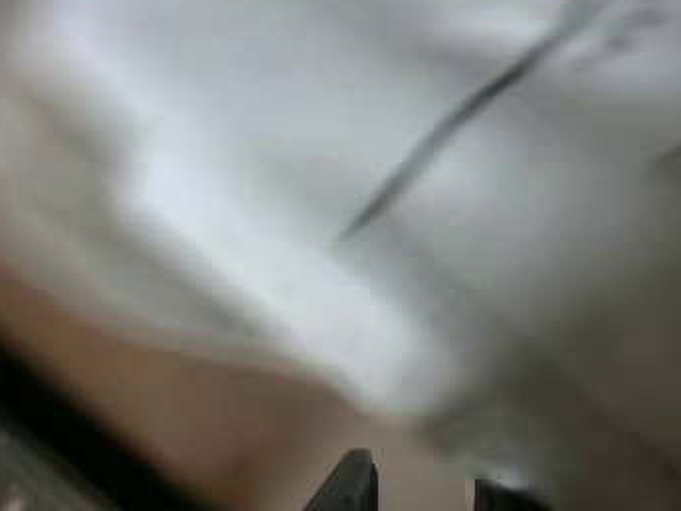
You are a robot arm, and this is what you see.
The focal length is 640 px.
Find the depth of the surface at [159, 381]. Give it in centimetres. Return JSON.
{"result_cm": 19.4}
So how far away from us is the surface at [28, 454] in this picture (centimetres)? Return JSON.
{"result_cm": 25.1}
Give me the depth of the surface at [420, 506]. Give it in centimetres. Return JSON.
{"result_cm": 15.4}
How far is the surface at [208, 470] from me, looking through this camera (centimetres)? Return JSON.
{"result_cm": 20.8}
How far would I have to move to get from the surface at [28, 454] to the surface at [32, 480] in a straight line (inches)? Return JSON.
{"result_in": 0.5}
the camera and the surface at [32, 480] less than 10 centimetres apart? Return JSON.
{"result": false}
